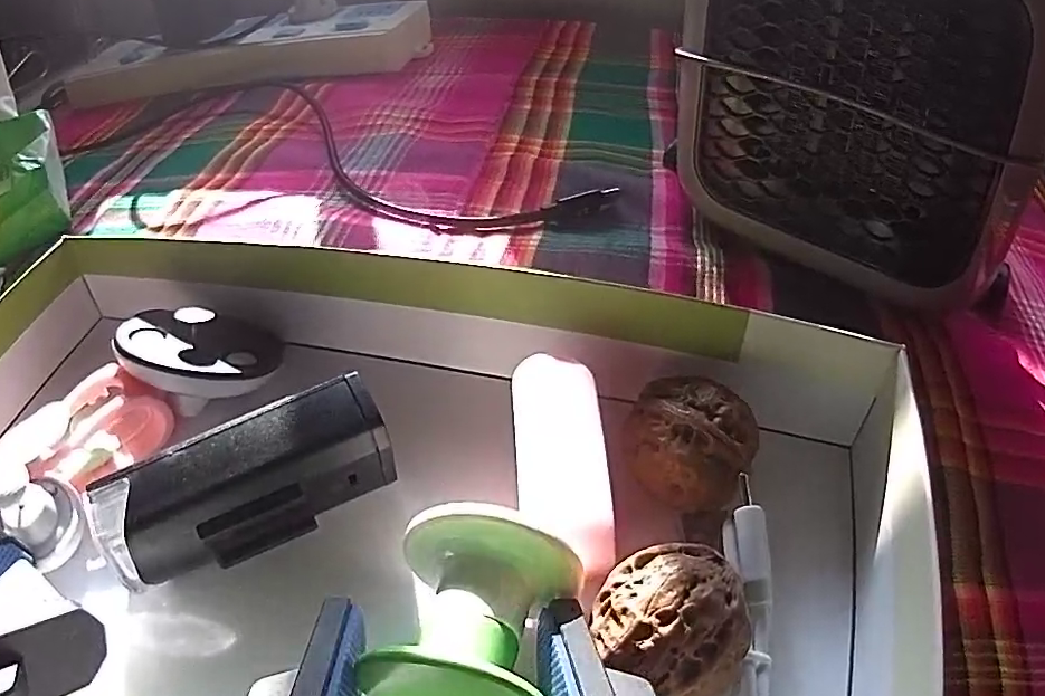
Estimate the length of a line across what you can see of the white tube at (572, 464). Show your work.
Physical span ≈ 1.8 cm
Edge pixels: (515, 471), (608, 461)
Apparent span = √((608 − 515)² + (471 − 461)²) = 94 px
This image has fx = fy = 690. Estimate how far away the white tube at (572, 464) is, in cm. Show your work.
Distance = focal length × physical span ÷ apparent span = 690 × 1.8 ÷ 94 = 13.2 cm
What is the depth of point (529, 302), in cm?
15.7
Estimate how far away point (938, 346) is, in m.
0.175
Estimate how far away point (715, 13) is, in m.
0.158
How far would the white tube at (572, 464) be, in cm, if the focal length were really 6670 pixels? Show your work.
Distance = focal length × physical span ÷ apparent span = 6670 × 1.8 ÷ 94 = 127.7 cm
